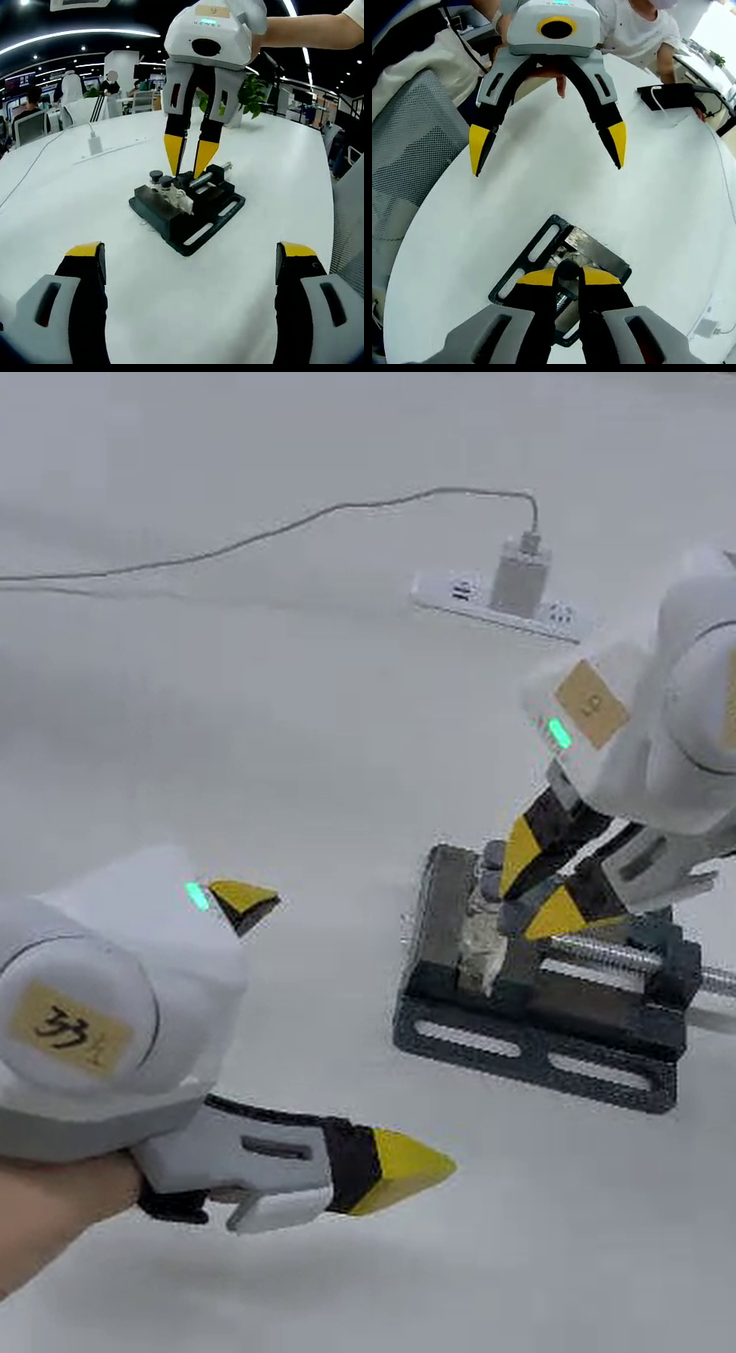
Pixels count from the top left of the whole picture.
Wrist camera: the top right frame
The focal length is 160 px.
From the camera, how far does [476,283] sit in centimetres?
17.1

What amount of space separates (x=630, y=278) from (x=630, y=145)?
0.214 metres

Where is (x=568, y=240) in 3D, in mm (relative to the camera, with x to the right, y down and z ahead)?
(14, 60, 156)

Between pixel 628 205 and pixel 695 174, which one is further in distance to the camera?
pixel 695 174

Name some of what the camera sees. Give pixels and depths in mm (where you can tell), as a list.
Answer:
- dark round rubber stopper [568, 267]: 115 mm
- black vise [533, 254]: 189 mm
- mesh chair [396, 174]

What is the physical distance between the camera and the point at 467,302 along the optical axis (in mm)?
159

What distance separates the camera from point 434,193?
0.698 feet

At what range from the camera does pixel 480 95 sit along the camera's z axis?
12.6 centimetres

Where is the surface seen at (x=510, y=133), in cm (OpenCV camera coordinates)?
(-7.1, -8.1, 25.1)

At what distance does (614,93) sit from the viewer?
0.137 metres

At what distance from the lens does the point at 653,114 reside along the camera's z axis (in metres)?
0.288

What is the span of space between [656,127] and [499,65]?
1.008 feet

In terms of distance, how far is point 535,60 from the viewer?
5.22 inches

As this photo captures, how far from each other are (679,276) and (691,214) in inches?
4.54

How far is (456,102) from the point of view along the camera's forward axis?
22.3cm

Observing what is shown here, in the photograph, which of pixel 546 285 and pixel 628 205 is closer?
pixel 546 285

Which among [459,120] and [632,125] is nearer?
[459,120]

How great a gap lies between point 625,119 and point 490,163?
10.09 inches
